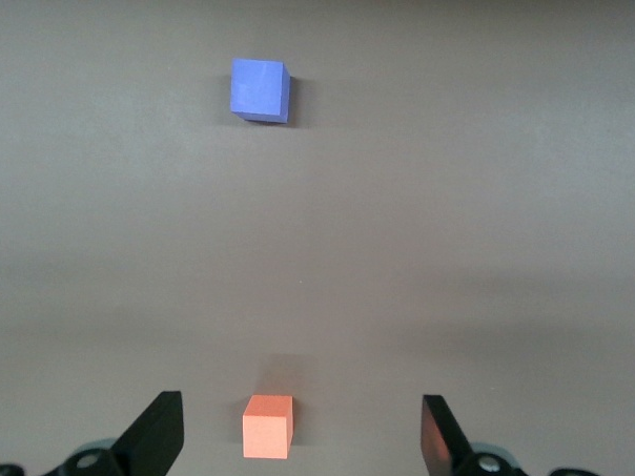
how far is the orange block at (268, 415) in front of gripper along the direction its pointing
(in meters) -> 0.360 m.
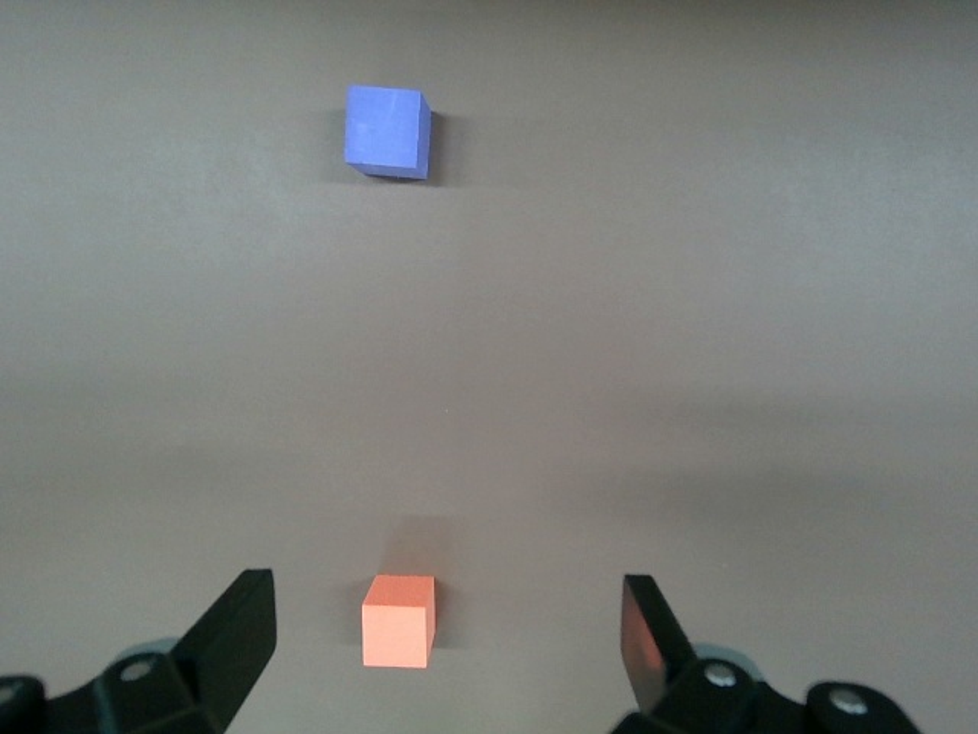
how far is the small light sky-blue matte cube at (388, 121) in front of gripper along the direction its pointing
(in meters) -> 0.334 m.
